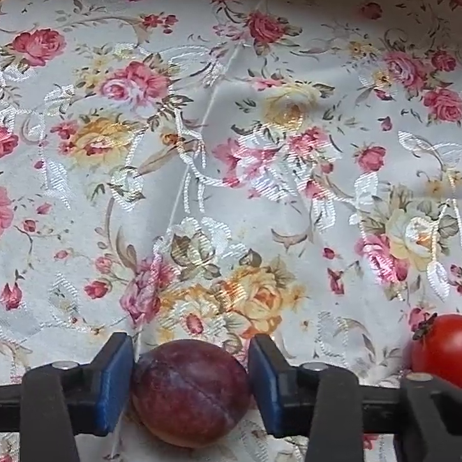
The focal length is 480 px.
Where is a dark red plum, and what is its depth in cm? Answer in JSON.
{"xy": [191, 392], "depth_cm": 12.8}
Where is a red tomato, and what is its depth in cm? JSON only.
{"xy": [452, 353], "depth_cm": 15.6}
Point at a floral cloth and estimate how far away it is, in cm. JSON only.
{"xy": [127, 136], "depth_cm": 19.2}
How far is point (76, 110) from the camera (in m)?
0.193
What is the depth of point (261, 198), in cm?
19.0
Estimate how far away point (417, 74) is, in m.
0.232
